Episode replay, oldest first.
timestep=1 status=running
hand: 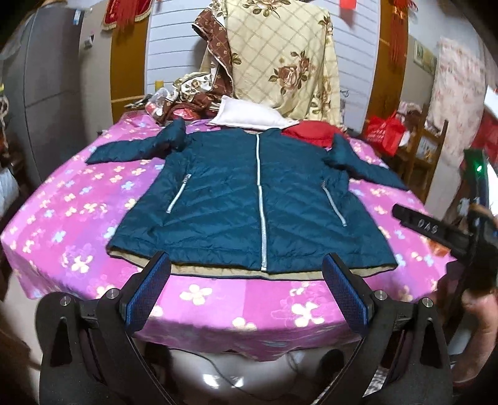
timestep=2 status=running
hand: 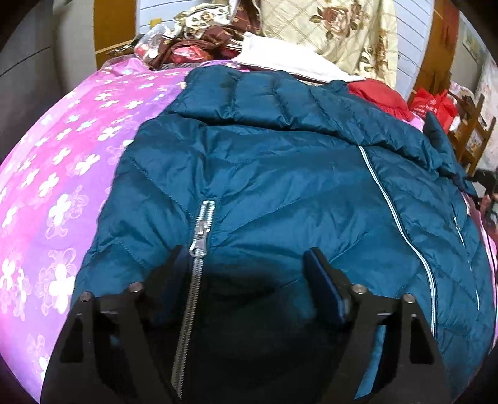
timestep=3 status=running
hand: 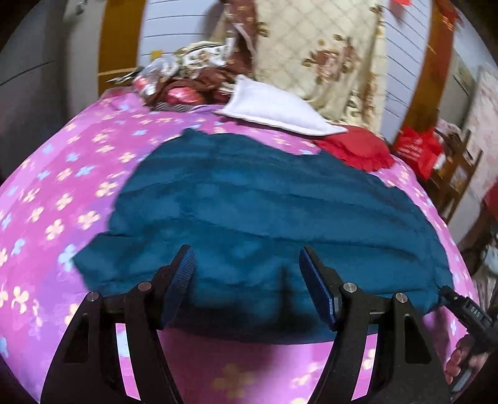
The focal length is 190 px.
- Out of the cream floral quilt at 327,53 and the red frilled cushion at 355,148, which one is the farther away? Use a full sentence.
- As for the cream floral quilt at 327,53 and the red frilled cushion at 355,148, the farther away is the cream floral quilt.
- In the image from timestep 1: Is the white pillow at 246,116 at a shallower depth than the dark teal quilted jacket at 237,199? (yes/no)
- no
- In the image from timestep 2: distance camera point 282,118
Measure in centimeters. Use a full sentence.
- The distance from the camera to point 282,118 is 19.8 cm.
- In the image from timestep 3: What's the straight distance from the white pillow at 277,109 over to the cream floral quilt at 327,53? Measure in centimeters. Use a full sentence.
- Between the white pillow at 277,109 and the cream floral quilt at 327,53, the distance is 49.1 cm.
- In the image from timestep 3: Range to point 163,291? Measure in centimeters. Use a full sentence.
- Point 163,291 lies at roughly 6.9 cm from the camera.
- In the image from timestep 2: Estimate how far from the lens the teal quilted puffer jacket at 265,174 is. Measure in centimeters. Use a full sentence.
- From where the picture was taken, the teal quilted puffer jacket at 265,174 is about 15.1 cm away.
